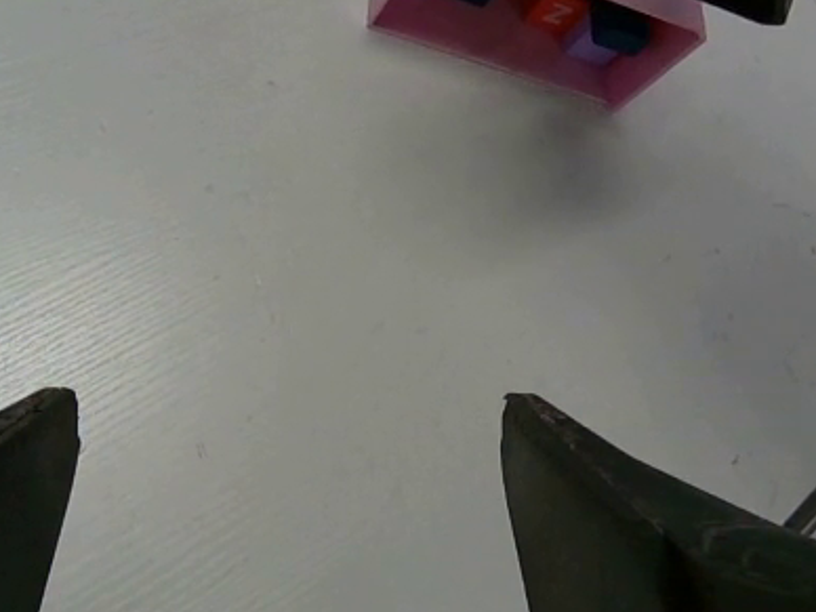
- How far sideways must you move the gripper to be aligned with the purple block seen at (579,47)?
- right 16.0cm
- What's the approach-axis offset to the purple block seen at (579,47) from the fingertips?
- ~35.2cm
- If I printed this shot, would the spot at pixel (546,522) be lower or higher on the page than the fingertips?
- lower
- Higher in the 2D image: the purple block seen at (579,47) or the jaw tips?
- the purple block seen at (579,47)
